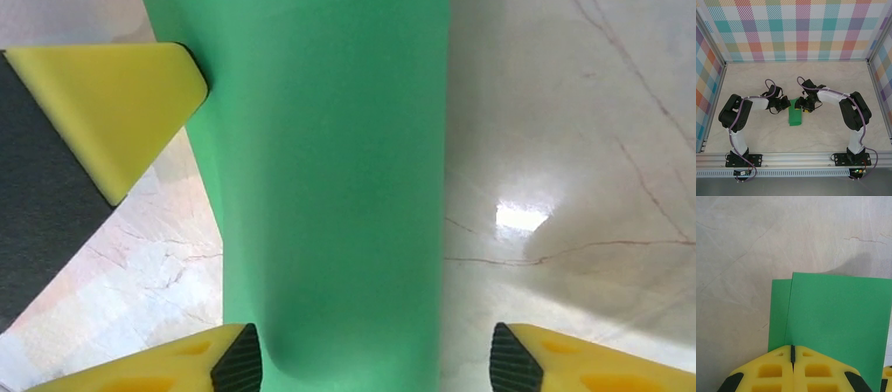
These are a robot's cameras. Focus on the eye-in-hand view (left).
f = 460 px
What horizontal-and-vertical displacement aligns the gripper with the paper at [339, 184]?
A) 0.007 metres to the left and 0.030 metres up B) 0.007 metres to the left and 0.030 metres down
A

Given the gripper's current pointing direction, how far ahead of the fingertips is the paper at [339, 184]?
0.014 metres

